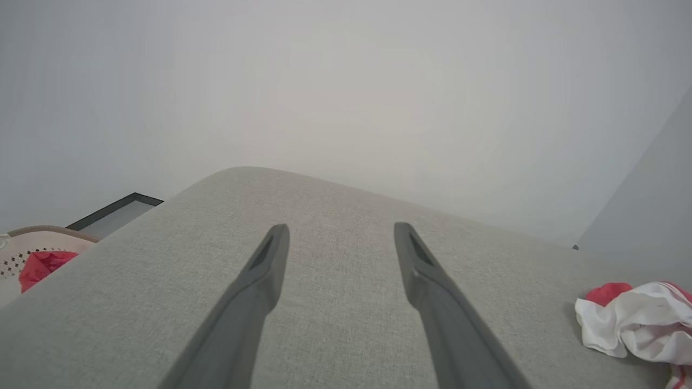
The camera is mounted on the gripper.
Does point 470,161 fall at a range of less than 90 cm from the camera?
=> Yes.
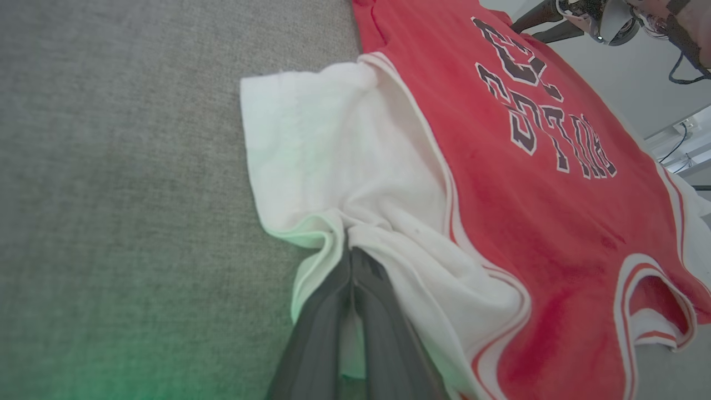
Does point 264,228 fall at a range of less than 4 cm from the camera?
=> No.
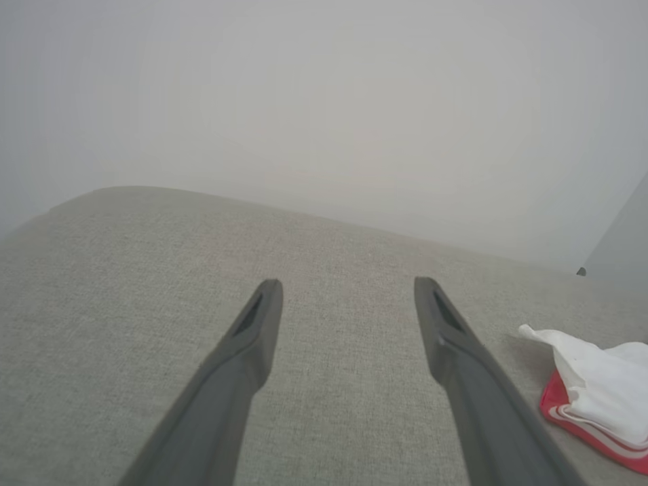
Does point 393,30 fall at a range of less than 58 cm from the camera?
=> Yes.
